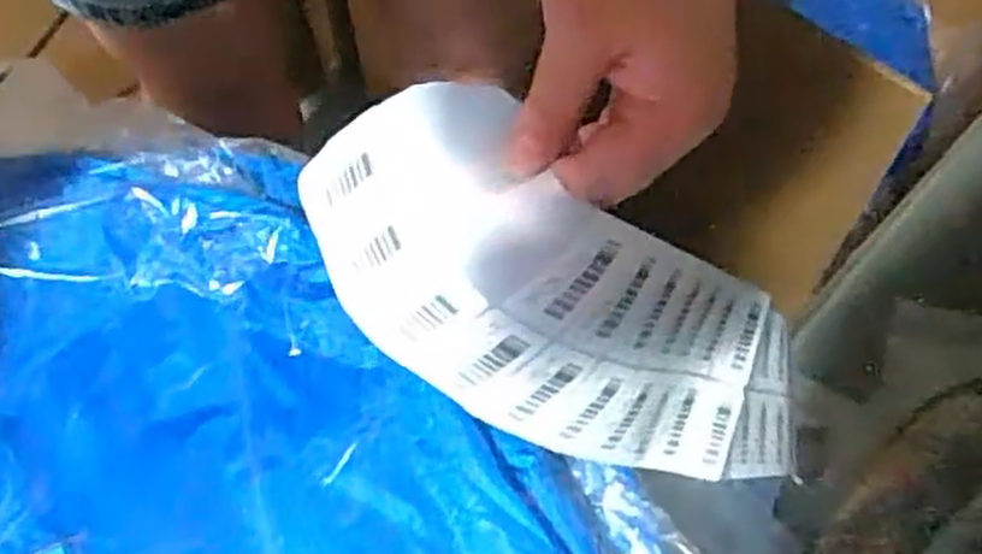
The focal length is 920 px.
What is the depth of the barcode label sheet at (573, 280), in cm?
39.9
